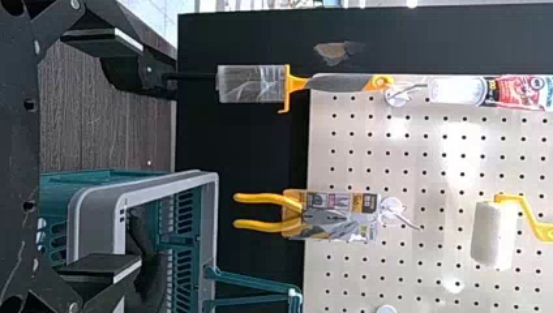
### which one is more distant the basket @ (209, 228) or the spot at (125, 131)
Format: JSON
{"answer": "spot at (125, 131)"}

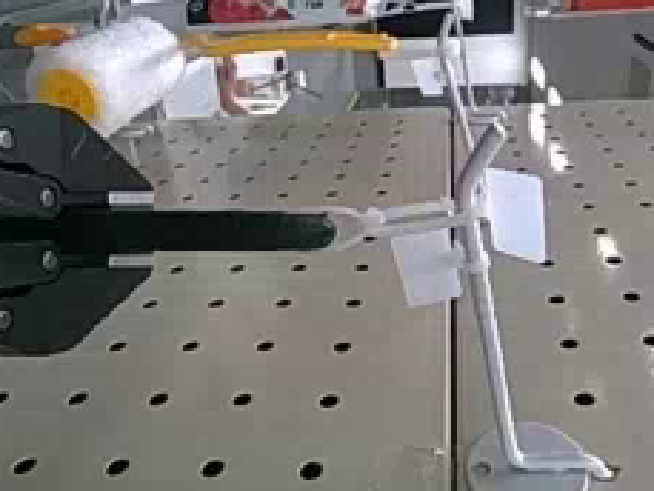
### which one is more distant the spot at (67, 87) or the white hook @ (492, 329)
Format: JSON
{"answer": "spot at (67, 87)"}

